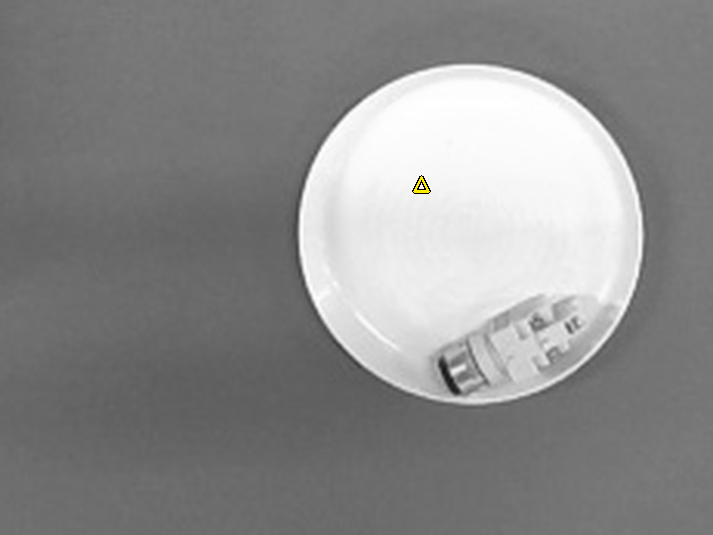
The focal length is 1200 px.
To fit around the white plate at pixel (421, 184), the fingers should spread one hundred eighty-six millimetres.
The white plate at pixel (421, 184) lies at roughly six hundred fifty-one millimetres from the camera.
